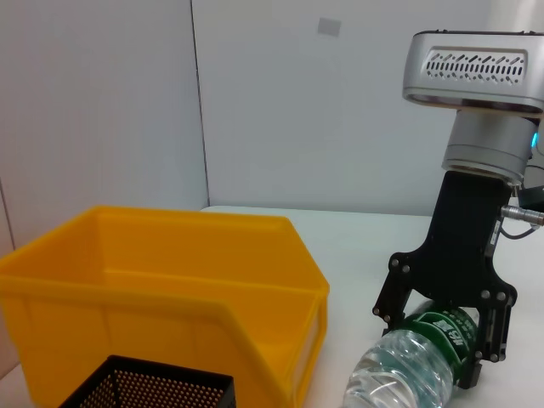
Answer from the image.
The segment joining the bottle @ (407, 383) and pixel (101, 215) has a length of 29.5 cm.
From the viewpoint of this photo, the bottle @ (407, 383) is 32.2 cm away.
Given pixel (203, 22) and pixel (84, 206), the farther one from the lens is pixel (203, 22).
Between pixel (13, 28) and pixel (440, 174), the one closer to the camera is pixel (13, 28).
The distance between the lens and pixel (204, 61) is 76.9 cm.
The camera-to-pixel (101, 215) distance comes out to 46.8 cm.
